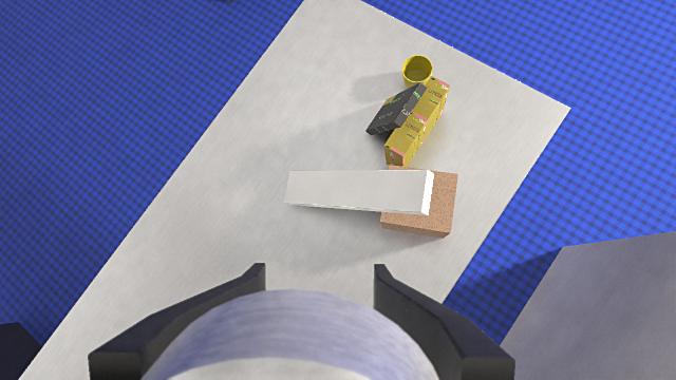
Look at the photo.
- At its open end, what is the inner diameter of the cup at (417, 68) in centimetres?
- Around 4.6 centimeters.
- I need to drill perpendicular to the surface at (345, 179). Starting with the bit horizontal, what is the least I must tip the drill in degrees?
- Around 61°.
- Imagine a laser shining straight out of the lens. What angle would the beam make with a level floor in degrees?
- Around 75°.
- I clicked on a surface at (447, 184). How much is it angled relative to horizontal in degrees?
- Around 0°.
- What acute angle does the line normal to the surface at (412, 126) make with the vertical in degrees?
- Around 0°.
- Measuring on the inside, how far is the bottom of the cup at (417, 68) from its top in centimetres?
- Around 3.5 centimeters.
